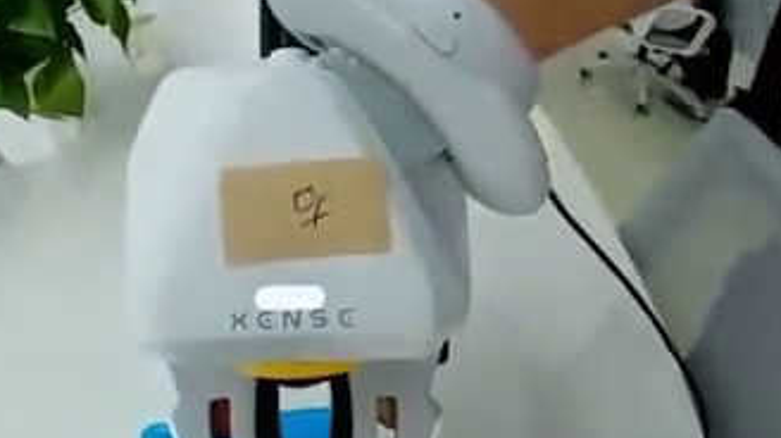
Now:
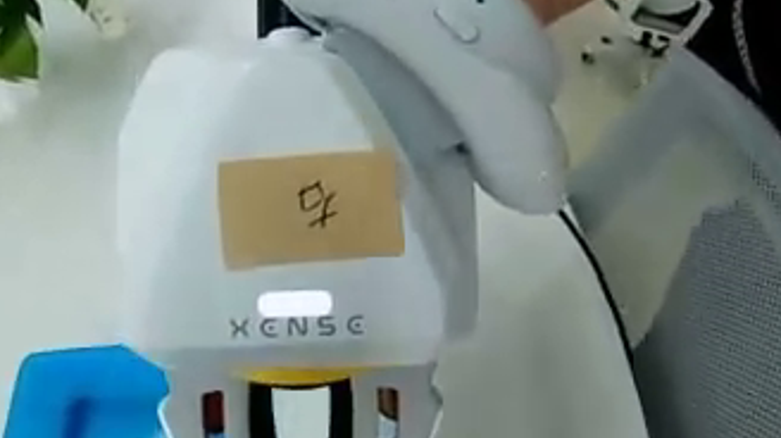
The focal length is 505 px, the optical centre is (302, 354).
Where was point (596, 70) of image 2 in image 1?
[591, 83]
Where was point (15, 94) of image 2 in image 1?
[56, 132]
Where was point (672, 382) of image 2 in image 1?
[718, 408]
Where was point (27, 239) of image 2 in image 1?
[96, 288]
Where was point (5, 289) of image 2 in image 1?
[81, 342]
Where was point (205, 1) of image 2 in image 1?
[237, 35]
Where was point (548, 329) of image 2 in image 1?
[620, 370]
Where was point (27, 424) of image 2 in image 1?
out of view
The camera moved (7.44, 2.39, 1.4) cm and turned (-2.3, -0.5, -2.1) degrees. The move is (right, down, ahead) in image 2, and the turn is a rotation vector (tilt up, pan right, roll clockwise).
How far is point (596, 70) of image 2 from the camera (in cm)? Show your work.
Same point in image 1: (591, 83)
Lens distortion: too large to triangulate
Depth by eye ~ 171.2 cm
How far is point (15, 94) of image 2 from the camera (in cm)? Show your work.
Same point in image 1: (56, 132)
Lens distortion: too large to triangulate
Depth by eye ~ 52.5 cm
